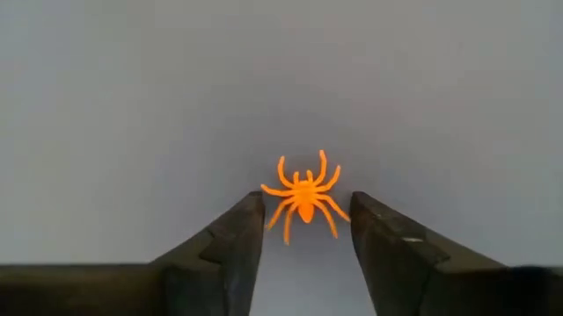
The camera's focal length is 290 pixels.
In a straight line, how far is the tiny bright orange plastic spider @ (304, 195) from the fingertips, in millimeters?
roughly 10 millimeters
